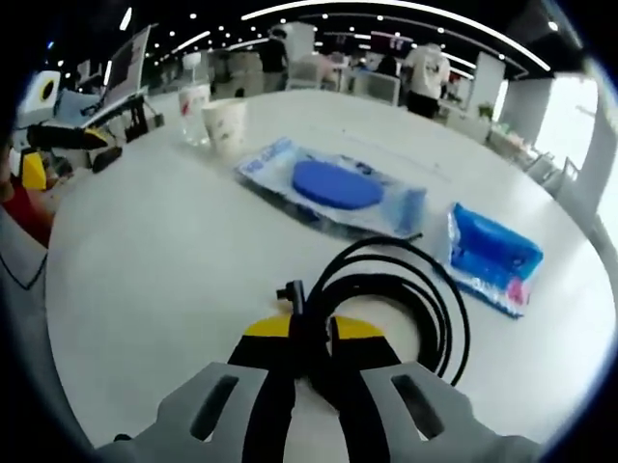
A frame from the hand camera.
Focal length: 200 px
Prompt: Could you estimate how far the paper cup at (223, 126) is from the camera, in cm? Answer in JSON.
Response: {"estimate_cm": 24.0}

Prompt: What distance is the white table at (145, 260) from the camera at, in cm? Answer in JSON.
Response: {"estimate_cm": 13.9}

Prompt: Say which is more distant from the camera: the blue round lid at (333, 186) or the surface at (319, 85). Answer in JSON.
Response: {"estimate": "surface at (319, 85)"}

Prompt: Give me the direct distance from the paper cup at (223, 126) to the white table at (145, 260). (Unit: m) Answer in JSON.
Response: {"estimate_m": 0.201}

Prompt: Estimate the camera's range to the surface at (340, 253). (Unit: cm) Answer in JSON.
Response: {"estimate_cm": 16.4}

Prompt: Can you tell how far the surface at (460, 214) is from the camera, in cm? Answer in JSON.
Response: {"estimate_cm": 15.5}

